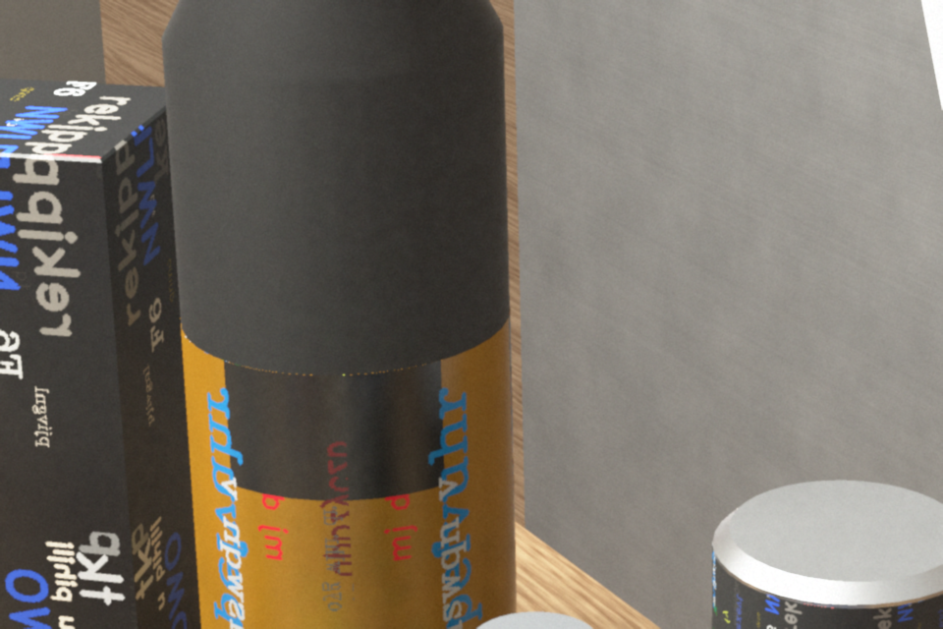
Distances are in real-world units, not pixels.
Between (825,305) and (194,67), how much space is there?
920 mm

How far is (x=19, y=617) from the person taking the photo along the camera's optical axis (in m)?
0.802

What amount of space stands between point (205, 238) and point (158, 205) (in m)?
0.080

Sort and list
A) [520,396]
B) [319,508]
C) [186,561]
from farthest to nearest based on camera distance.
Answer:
1. [520,396]
2. [186,561]
3. [319,508]

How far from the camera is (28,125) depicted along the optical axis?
77.2 cm

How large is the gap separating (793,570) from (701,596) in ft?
3.596

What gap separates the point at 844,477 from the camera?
1.589 m

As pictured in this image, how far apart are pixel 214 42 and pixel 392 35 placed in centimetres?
4.5

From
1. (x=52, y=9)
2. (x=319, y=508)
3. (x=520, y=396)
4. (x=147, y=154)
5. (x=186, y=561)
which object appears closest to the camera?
(x=319, y=508)

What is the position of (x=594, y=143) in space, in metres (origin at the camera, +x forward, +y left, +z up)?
(1.765, -0.078, 0.108)

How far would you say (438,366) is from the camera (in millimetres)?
714

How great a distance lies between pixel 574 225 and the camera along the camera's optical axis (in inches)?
71.25

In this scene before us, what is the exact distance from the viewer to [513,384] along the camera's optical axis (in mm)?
2772

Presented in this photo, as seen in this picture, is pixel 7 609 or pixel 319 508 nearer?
pixel 319 508

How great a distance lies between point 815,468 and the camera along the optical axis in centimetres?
161.3

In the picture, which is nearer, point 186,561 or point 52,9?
point 186,561

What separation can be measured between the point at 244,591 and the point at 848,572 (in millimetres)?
167

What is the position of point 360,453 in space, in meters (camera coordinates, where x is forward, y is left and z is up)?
(0.715, 0.028, -0.036)

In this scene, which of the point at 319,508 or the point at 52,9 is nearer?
the point at 319,508

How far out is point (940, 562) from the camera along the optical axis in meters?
0.673

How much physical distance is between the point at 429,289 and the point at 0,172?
0.129m

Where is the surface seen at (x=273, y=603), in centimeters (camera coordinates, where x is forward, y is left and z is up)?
(73.5, 5.2, -7.6)

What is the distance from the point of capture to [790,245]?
5.219ft
